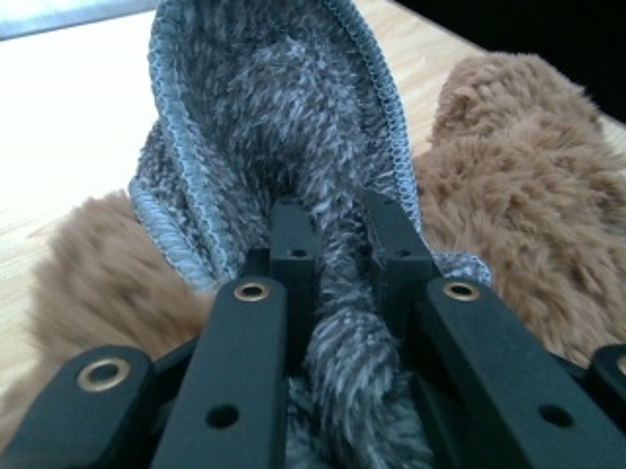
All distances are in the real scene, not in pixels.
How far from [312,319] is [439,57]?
0.445 m

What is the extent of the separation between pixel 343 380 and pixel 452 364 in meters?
0.020

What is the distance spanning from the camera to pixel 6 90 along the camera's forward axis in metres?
0.309

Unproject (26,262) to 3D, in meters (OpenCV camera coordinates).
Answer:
(-0.153, 0.015, 0.223)

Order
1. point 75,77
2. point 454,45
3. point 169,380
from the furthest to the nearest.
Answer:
point 454,45, point 75,77, point 169,380

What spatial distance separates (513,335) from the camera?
6.6 centimetres

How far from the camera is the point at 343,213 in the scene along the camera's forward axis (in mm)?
107

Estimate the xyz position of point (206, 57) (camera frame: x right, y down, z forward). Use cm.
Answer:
(-3.2, -5.3, 12.6)

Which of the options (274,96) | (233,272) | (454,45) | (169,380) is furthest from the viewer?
(454,45)

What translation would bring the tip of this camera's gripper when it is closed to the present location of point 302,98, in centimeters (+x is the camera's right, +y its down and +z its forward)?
(-0.6, -3.5, 1.6)

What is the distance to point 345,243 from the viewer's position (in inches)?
4.01

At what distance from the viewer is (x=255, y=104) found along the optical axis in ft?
0.416

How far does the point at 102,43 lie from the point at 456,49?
14.40 inches

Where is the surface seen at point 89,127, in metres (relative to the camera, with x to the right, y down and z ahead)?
(-0.159, -0.076, 0.298)

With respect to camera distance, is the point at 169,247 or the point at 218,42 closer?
the point at 169,247

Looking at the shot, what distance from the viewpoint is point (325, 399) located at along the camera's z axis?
0.248ft

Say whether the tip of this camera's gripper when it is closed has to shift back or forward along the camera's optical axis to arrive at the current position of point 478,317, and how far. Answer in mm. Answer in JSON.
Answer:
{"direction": "back", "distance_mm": 38}

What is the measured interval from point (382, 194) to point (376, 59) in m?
0.052

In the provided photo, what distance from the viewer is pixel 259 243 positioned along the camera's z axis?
0.112m

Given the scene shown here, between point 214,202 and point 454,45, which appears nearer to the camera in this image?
point 214,202

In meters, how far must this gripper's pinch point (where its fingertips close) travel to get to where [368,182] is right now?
0.024

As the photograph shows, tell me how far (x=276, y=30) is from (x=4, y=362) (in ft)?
0.611

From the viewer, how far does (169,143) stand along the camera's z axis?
0.106 m

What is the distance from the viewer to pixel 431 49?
468 mm

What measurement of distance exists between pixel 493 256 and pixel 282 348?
93mm

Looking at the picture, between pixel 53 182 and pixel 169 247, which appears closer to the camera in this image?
pixel 169 247

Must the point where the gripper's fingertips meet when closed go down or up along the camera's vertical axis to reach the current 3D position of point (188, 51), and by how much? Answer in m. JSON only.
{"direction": "up", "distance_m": 0.048}
